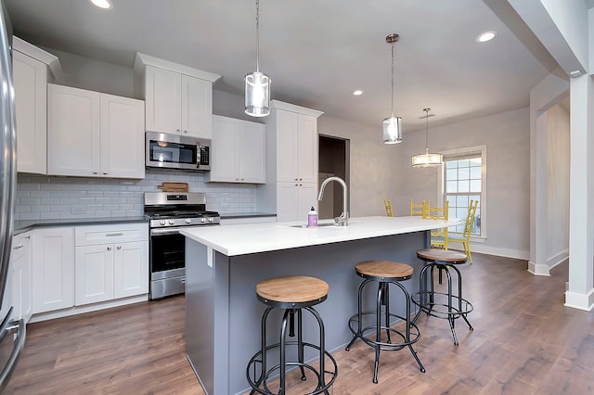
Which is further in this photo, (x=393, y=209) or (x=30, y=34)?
(x=393, y=209)

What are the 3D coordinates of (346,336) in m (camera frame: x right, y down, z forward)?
(0.39, 1.09, 2.17)

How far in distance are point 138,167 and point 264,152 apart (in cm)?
175

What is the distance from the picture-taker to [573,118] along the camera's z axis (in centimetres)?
293

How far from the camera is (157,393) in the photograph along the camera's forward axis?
161 cm

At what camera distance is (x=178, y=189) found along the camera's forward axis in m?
3.71

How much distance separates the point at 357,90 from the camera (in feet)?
13.7

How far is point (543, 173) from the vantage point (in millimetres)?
4148

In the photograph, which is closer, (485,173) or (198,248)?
(198,248)

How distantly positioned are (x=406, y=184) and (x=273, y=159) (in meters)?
4.13

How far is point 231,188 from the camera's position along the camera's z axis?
4273mm

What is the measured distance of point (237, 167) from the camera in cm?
404

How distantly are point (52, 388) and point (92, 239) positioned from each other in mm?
1402

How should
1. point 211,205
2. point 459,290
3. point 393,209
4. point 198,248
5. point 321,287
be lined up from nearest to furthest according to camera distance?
1. point 321,287
2. point 198,248
3. point 459,290
4. point 211,205
5. point 393,209

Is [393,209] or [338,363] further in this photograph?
[393,209]

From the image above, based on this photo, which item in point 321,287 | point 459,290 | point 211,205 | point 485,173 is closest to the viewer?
point 321,287

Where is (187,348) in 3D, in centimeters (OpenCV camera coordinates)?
(-77, 107, 197)

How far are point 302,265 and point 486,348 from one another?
1568mm

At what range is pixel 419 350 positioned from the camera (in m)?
2.07

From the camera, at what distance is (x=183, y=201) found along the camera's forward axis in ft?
12.1

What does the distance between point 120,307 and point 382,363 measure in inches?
103

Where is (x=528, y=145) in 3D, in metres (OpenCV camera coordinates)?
(4.19, -0.95, 5.02)

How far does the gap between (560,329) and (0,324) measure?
140 inches
